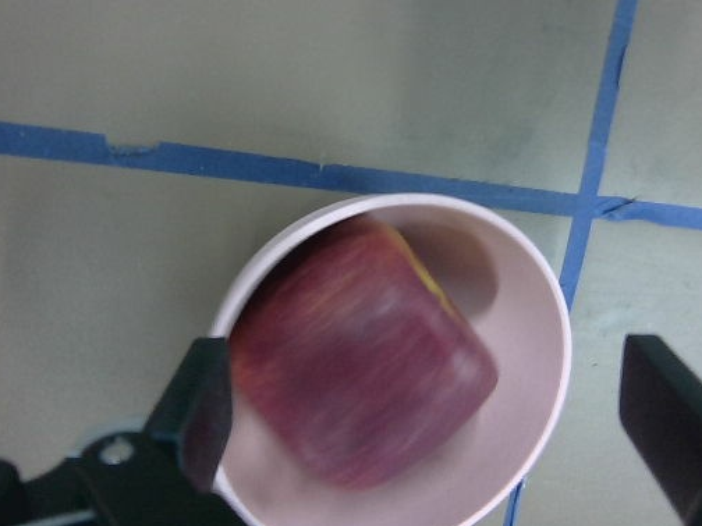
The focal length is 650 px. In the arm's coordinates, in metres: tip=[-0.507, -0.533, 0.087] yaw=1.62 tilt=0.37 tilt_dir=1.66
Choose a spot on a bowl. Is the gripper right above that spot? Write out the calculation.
Bowl: at (499, 280)
Going straight down, the gripper lands at: (367, 301)
Offset right in the image: about 0.055 m
Offset up in the image: about -0.006 m, after correcting for the viewing angle (in raw pixels, the point is above the landing spot)
Image right, in the arm's axes = (cos(yaw), sin(yaw)) = (cos(1.62), sin(1.62)) = (-0.049, 0.999)
Image up, in the arm's axes = (-sin(yaw), cos(yaw)) = (-0.999, -0.049)
Move = offset right * image right + offset up * image up = 0.055 * (-0.049, 0.999) + (-0.006) * (-0.999, -0.049) = (0.003, 0.055) m
Target = tip + move = (-0.507, -0.533) + (0.003, 0.055) = (-0.504, -0.478) m
Distance to move = sqrt(0.003^2 + 0.055^2) = 0.055 m
Lined up (within 0.02 m)? 0.055 >= 0.02, so no
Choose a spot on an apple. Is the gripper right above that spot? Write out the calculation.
Apple: at (360, 363)
Going straight down, the gripper lands at: (367, 301)
Offset right in the image: about -0.003 m
Offset up in the image: about -0.020 m
Image right, in the arm's axes = (cos(yaw), sin(yaw)) = (cos(1.62), sin(1.62)) = (-0.049, 0.999)
Image up, in the arm's axes = (-sin(yaw), cos(yaw)) = (-0.999, -0.049)
Move = offset right * image right + offset up * image up = -0.003 * (-0.049, 0.999) + (-0.020) * (-0.999, -0.049) = (0.020, -0.002) m
Target = tip + move = (-0.507, -0.533) + (0.020, -0.002) = (-0.487, -0.535) m
Distance to move = sqrt(0.020^2 + (-0.002)^2) = 0.02010 m
Lined up (within 0.02 m)? 0.02010 >= 0.02, so no
